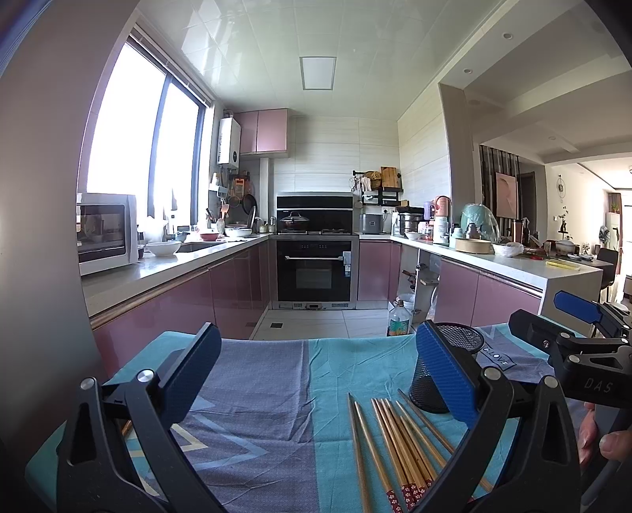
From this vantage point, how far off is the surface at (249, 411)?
0.8 ft
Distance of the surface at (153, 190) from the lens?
4.7 ft
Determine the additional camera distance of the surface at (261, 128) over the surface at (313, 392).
7.4 ft
